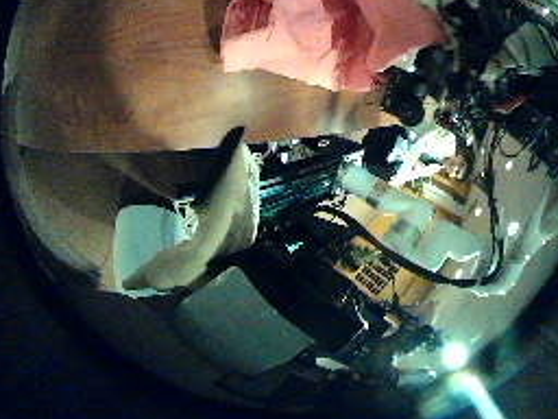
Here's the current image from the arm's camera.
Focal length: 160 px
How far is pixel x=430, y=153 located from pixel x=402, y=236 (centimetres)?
About 96.0 cm, straight-line.
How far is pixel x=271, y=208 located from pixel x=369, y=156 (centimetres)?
About 76.7 cm, straight-line.
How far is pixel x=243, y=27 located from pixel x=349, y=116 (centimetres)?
About 29.3 cm, straight-line.
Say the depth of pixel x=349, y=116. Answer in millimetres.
The depth is 306 mm.
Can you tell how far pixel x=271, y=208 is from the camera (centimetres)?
About 47.9 cm.
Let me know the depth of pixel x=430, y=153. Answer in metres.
It's about 0.889 m away.
